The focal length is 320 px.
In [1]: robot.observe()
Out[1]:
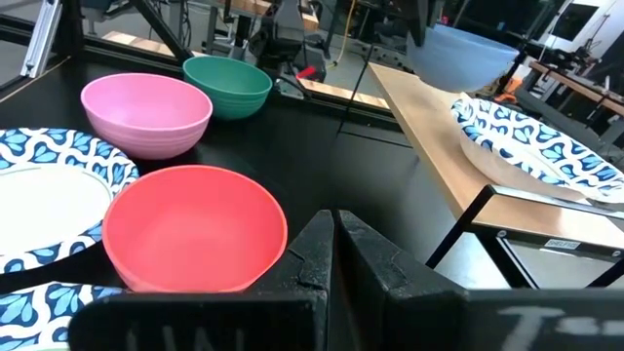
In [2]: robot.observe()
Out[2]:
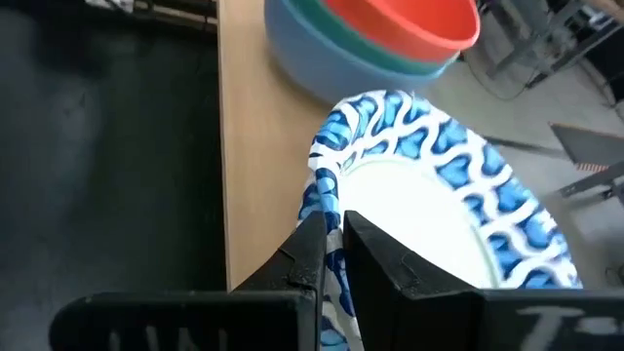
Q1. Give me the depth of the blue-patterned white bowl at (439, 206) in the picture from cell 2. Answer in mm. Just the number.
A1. 203

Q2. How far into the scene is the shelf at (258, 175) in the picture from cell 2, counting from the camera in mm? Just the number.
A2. 195

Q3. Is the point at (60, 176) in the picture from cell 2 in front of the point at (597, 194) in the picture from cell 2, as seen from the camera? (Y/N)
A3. Y

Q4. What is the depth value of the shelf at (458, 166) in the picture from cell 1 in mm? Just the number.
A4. 328

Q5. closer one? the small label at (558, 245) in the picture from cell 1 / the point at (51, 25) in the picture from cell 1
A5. small label at (558, 245) in the picture from cell 1

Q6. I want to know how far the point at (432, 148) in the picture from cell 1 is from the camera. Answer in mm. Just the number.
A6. 345

